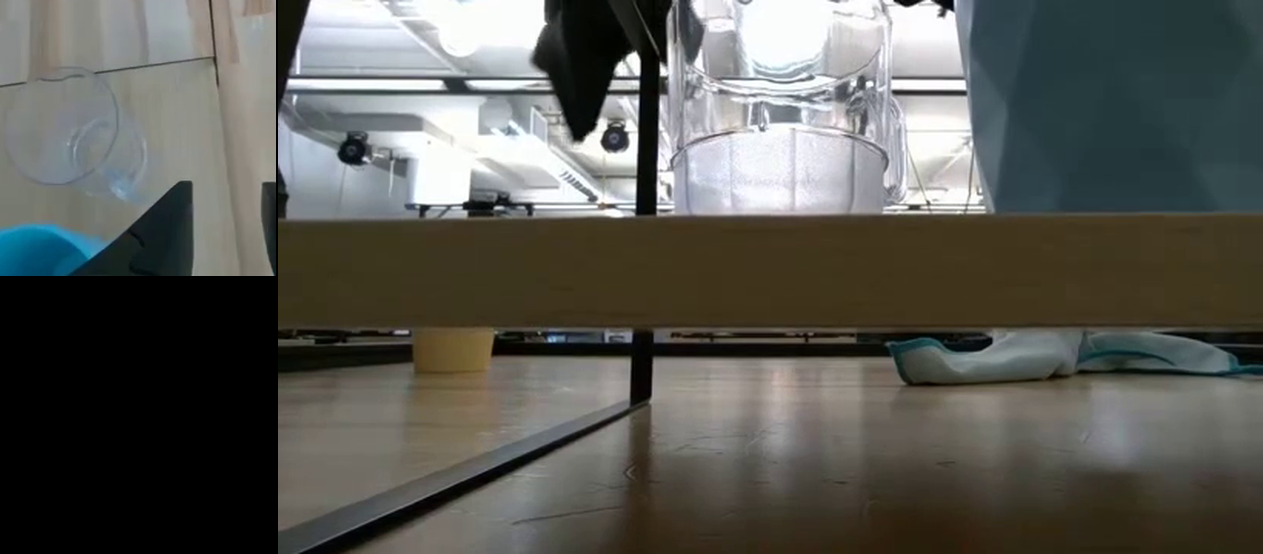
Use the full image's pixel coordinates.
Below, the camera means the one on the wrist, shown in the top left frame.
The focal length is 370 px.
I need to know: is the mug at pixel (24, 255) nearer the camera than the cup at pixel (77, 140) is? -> Yes
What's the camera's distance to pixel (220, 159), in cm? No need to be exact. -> 29 centimetres
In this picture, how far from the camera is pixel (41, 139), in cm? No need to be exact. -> 33 centimetres
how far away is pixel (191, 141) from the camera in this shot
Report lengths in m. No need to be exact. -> 0.29 metres
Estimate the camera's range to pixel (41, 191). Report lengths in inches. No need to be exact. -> 12 inches
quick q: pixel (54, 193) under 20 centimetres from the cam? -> No
